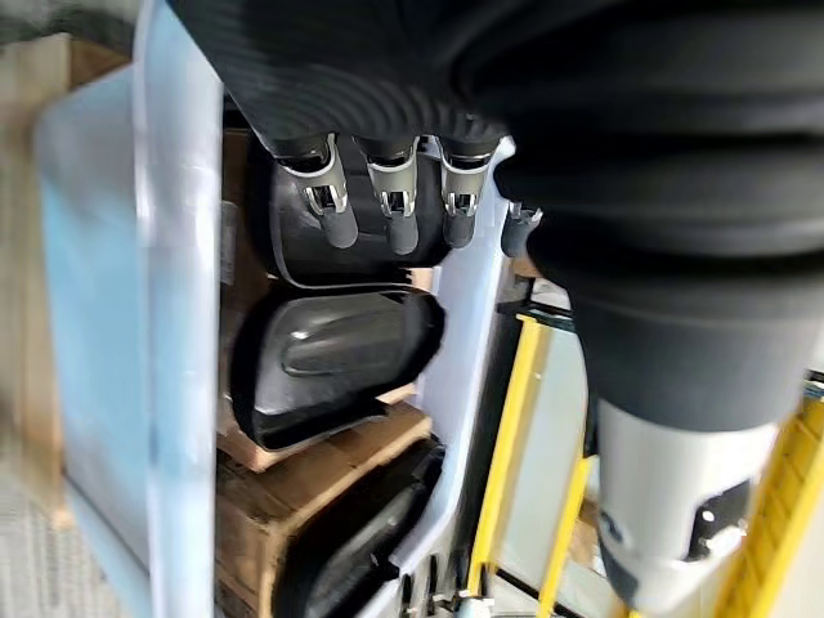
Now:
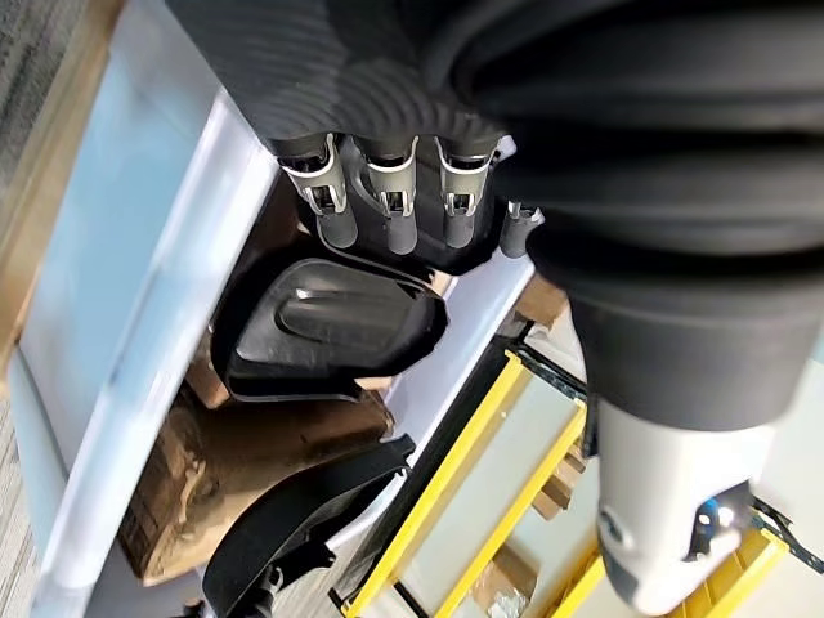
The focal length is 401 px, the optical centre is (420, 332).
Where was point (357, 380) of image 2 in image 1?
[379, 397]
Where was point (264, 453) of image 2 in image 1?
[320, 494]
